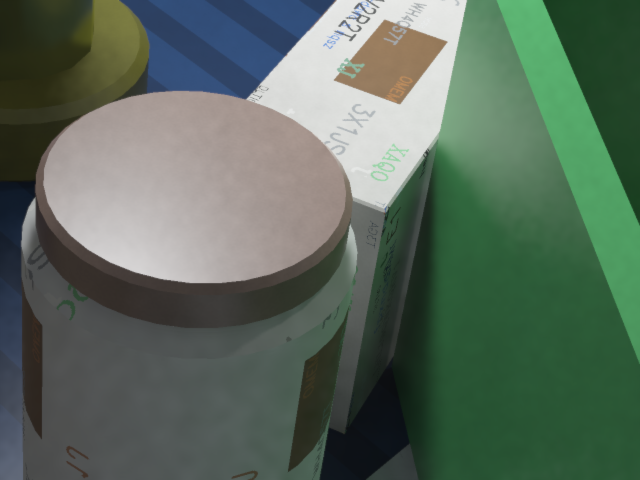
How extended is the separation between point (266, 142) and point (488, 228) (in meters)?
0.07

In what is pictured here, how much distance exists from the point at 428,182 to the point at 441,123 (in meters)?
0.03

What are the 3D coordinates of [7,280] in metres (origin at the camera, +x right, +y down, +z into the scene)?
(-0.113, 0.015, 0.587)

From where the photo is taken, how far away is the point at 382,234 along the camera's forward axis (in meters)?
0.49

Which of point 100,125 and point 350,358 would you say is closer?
point 100,125

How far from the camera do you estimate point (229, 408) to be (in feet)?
1.34

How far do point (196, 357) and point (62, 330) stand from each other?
1.42 inches

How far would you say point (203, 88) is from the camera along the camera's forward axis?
689 mm

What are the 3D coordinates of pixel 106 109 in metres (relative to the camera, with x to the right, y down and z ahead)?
(-0.057, -0.035, 0.433)

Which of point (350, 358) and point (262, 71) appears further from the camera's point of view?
point (262, 71)

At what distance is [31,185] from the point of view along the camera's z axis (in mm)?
628

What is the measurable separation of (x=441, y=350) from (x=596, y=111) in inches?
3.45

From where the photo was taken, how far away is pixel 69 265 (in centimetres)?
39.6

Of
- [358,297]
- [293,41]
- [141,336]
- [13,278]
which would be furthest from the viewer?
[293,41]

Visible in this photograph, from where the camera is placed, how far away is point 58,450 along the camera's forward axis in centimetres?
43.6

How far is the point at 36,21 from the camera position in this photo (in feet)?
1.98

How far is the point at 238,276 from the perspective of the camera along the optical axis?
39.0 centimetres
